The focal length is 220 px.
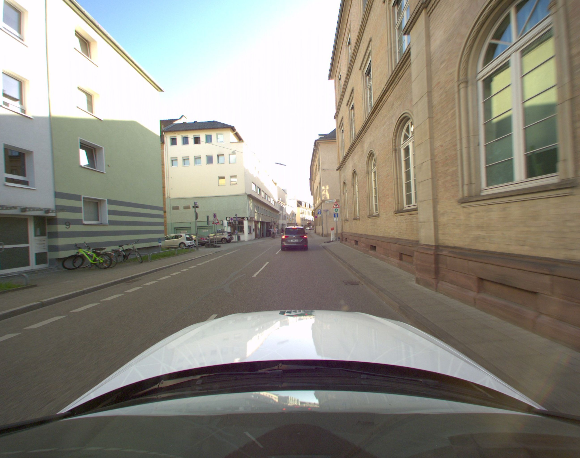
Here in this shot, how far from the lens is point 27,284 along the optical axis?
6485 millimetres

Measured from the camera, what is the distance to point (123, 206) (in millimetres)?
12633

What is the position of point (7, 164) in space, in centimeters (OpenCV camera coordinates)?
(-1026, -225, 777)

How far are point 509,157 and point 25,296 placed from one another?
1092 cm

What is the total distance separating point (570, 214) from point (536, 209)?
34cm

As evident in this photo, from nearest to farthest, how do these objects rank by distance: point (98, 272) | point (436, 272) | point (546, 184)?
point (546, 184)
point (436, 272)
point (98, 272)

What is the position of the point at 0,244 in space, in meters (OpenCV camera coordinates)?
(-10.47, 0.59, 7.73)

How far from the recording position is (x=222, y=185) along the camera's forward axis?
30012mm

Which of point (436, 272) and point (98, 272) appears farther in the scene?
point (98, 272)

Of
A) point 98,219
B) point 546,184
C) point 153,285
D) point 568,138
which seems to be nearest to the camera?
point 568,138

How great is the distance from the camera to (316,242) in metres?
20.9

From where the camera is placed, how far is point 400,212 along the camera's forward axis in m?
6.70

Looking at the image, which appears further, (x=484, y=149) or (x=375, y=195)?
(x=375, y=195)

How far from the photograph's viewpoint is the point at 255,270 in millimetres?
8153

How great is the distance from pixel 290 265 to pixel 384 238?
12.5 ft

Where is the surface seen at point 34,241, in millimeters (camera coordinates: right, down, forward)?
(-10456, 550, 8752)

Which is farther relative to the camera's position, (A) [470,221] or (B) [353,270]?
(B) [353,270]

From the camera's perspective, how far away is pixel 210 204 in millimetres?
30015

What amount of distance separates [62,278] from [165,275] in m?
3.44

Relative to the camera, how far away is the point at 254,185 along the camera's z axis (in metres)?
36.1

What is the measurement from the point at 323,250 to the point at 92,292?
1122 centimetres

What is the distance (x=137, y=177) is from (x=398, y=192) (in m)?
15.2

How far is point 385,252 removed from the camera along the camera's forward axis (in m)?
8.01
